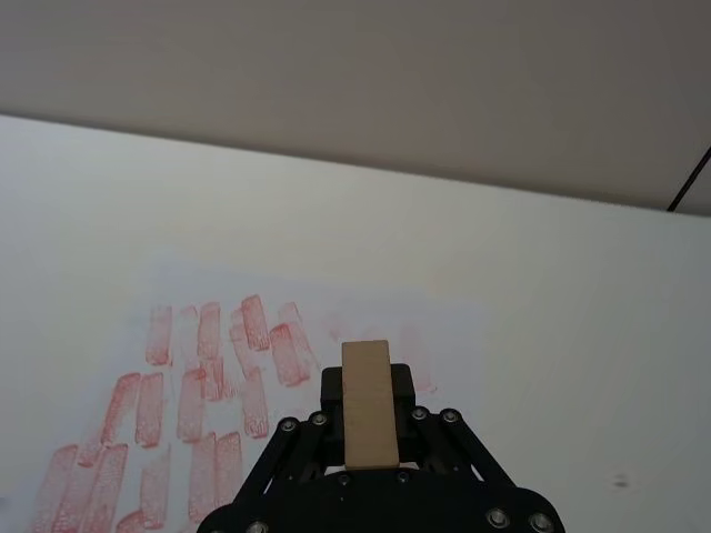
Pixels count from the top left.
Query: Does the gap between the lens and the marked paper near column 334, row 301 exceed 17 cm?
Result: Yes.
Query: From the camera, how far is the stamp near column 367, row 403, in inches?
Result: Approx. 5.9 in.
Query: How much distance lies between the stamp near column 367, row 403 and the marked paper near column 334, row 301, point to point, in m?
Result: Approx. 0.132 m.
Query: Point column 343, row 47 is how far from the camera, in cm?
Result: Approx. 31.0 cm.
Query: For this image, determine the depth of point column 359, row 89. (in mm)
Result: Approx. 330 mm.
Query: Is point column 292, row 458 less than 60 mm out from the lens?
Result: No.
